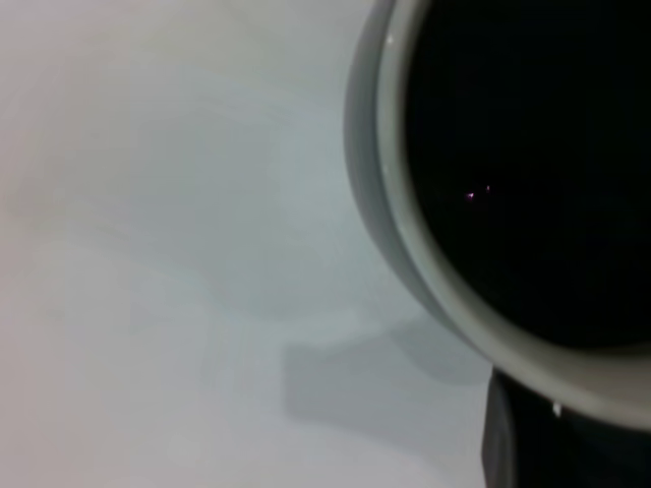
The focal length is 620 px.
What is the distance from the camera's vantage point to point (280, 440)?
0.621 feet

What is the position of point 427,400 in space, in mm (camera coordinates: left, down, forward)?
(-32, 45, 185)

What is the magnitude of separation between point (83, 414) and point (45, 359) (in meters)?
0.021

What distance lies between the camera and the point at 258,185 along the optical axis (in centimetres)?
17.9

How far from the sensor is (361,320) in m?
0.183

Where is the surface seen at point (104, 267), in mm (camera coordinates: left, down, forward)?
(64, 6, 185)

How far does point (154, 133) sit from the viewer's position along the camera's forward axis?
0.586 ft

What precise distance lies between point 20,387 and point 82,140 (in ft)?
0.258

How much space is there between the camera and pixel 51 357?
0.624 feet

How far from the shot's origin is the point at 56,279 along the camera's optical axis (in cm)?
18.7

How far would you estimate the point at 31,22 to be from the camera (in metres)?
0.177

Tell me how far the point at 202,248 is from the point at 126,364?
0.142ft

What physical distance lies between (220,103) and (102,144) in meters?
0.037

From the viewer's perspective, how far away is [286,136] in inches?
6.96

